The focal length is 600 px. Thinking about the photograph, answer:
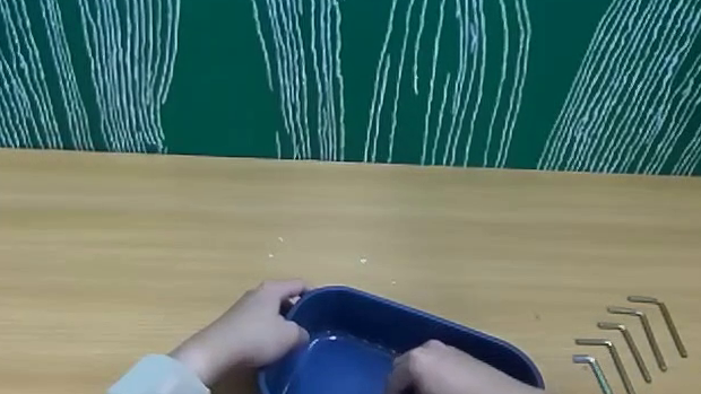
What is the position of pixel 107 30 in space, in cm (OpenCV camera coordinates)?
(-31.8, -21.7, 76.5)

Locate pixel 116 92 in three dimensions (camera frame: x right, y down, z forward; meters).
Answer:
(-0.330, -0.147, 0.823)

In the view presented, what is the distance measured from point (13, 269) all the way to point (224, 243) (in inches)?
9.94

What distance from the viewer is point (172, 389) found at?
443 millimetres

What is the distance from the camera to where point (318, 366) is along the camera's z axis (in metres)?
0.59

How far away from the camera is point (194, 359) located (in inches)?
18.73

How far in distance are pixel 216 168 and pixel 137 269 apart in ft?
0.71

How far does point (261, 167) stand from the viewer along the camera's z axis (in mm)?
869

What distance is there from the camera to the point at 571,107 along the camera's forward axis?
86.9 centimetres

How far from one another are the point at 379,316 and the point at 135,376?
248 mm

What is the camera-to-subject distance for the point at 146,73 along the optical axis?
0.81 metres

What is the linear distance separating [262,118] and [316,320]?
364 millimetres

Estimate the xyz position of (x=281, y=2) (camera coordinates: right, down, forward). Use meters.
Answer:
(-0.087, -0.240, 0.751)

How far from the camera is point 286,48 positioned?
790 millimetres

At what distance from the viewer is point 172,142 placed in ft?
2.88

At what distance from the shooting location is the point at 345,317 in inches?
23.60
